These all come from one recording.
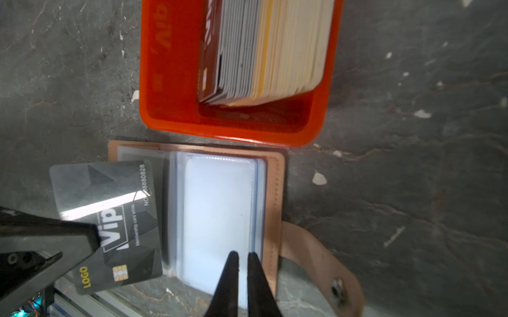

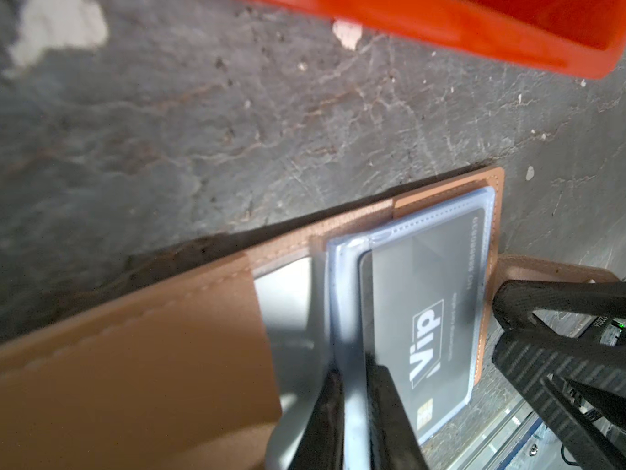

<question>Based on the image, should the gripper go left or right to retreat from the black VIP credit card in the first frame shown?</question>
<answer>right</answer>
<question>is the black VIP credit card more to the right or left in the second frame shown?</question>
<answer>right</answer>
